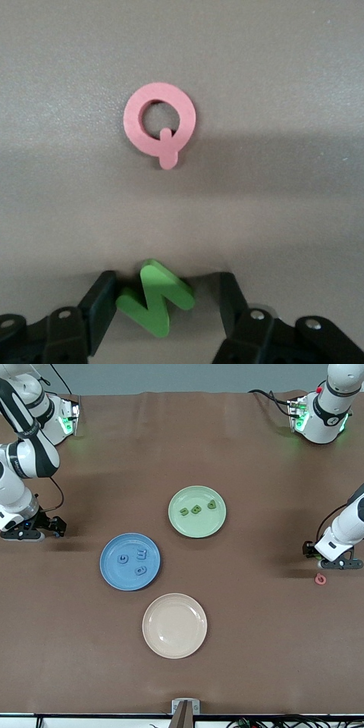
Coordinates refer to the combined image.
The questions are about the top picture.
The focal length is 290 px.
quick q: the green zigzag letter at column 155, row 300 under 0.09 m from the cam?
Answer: No
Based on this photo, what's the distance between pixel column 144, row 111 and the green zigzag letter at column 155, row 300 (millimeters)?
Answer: About 93 mm
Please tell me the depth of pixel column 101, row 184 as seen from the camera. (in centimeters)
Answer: About 14.7 cm
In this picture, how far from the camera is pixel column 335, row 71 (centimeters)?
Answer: About 13.7 cm
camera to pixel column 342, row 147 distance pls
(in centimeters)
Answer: About 14.2 cm
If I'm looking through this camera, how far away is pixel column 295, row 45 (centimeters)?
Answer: About 13.6 cm
